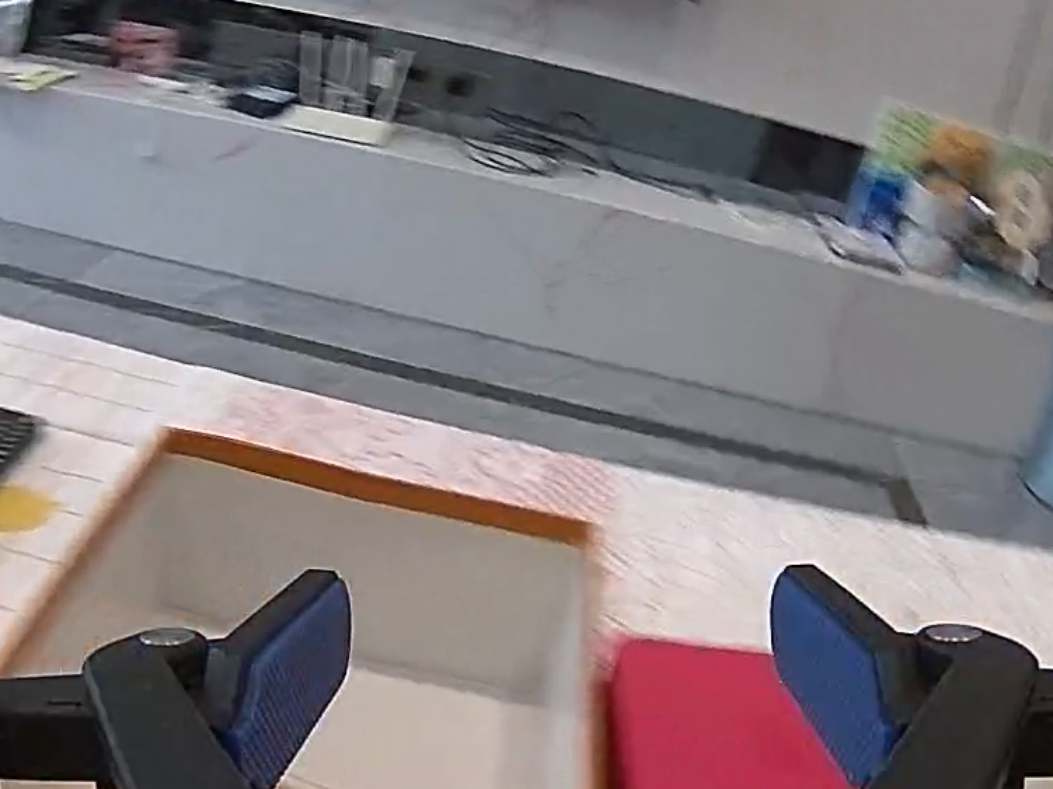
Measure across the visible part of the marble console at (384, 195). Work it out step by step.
True size ≈ 31.5 cm
Edges: (360, 302), (400, 131)
Size in the image = sqrt((400 - 360)^2 + (302 - 131)^2) = 176 px
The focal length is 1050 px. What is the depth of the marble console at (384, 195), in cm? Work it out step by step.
Distance = focal length * true size / size in the image = 1050 * 31.5 / 176 = 187.9 cm
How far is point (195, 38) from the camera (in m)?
1.940
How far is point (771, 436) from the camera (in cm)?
178.6
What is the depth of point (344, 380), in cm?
163.3
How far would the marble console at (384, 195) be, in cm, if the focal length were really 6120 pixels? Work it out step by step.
Distance = focal length * true size / size in the image = 6120 * 31.5 / 176 = 1095.3 cm
